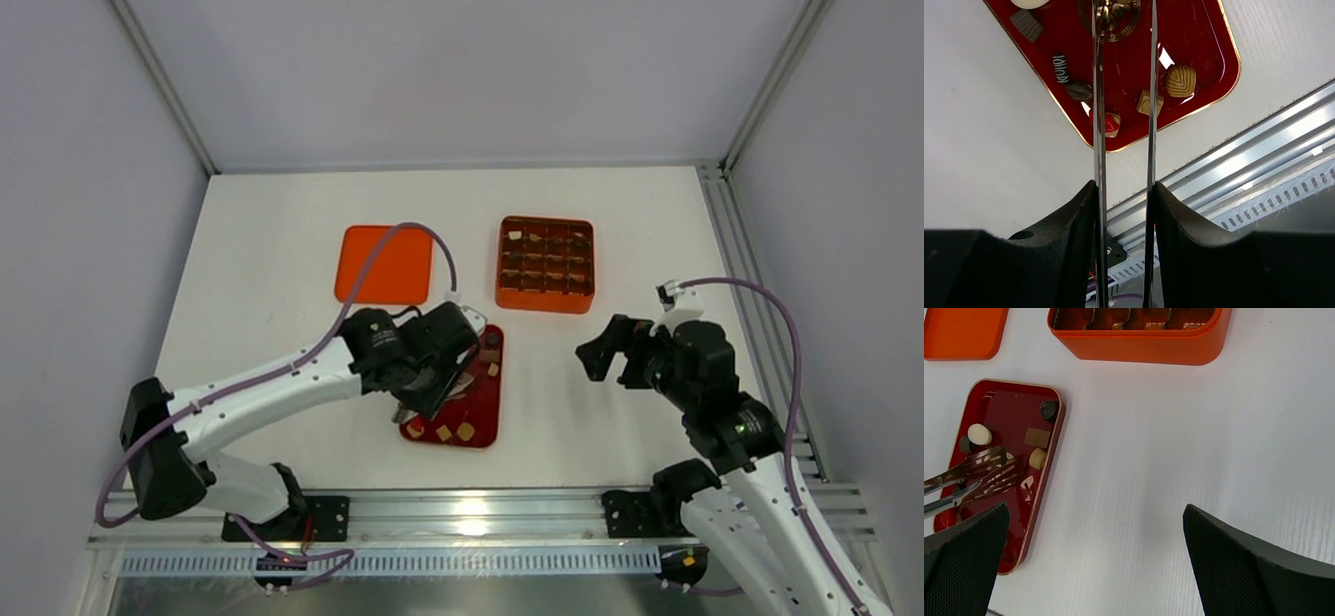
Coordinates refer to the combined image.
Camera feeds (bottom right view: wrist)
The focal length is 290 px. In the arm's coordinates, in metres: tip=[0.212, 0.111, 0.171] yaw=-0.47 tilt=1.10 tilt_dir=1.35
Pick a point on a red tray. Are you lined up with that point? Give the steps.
Red tray: at (1015, 409)
Where the gripper would land if lowered straight down: (1167, 516)
Offset right in the picture: about -0.203 m
Offset up in the picture: about 0.147 m
Picture right, in the arm's axes = (cos(yaw), sin(yaw)) = (cos(-0.47), sin(-0.47)) = (0.892, -0.453)
Picture up, in the arm's axes = (-sin(yaw), cos(yaw)) = (0.453, 0.892)
Move = offset right * picture right + offset up * picture up = -0.203 * (0.892, -0.453) + 0.147 * (0.453, 0.892) = (-0.114, 0.223) m
Goal = tip + move = (0.212, 0.111) + (-0.114, 0.223) = (0.098, 0.334) m
Length of the move = sqrt((-0.114)^2 + 0.223^2) = 0.250 m
Lined up (within 0.02 m)? 0.250 >= 0.02, so no
